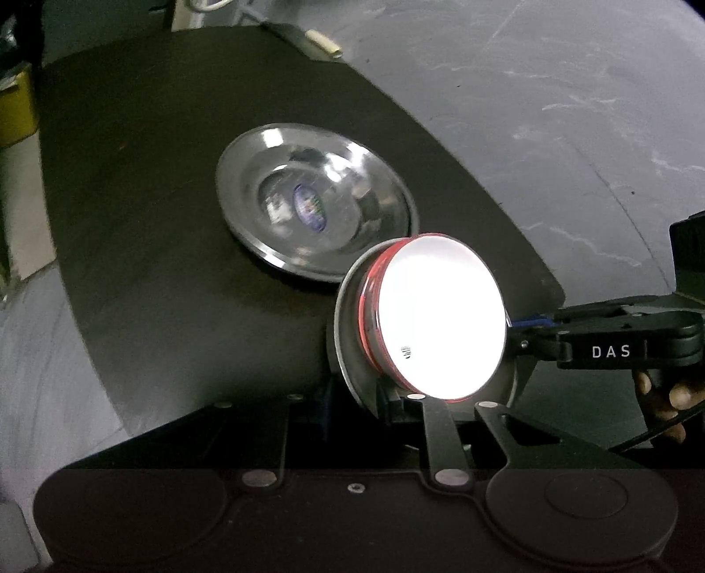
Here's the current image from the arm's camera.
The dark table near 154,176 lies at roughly 22.1 centimetres from the camera.
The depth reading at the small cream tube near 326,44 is 43.1 centimetres.
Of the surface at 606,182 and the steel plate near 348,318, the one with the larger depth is the surface at 606,182.
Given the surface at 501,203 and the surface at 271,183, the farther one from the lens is the surface at 501,203.
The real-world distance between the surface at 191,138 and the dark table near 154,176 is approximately 6.0 centimetres.
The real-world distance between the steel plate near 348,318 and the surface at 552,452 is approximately 11.7 centimetres.
